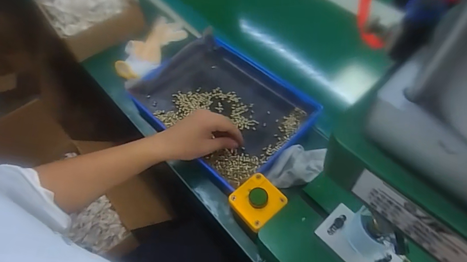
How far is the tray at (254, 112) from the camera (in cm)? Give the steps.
Edges: (164, 61), (276, 159)
Real size: about 29.3 cm
Apparent size = sqrt((276 - 164)^2 + (159 - 61)^2) = 149 px
Focal length: about 310 px
Depth = focal length * real size / apparent size = 310 * 29.3 / 149 = 61.0 cm
